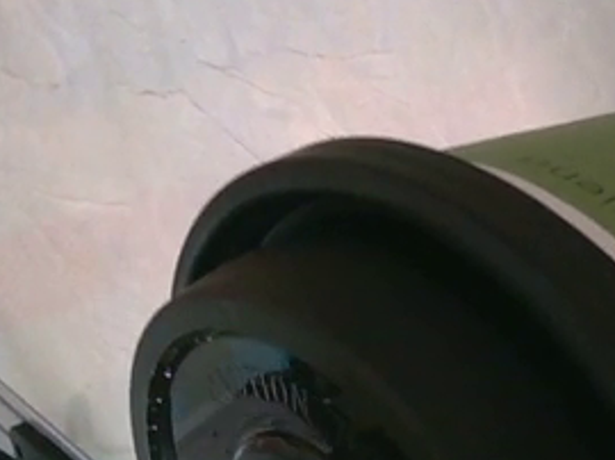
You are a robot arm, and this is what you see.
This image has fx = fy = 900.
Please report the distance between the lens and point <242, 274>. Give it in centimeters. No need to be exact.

The camera is 9 cm from point <242, 274>.

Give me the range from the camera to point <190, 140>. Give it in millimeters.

Close to 322 mm.

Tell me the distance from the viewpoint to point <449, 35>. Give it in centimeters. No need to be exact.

About 22 cm.

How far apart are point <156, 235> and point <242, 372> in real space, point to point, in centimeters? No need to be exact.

Roughly 27 cm.

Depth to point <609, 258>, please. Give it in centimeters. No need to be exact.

Its depth is about 8 cm.

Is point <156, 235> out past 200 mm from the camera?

Yes.

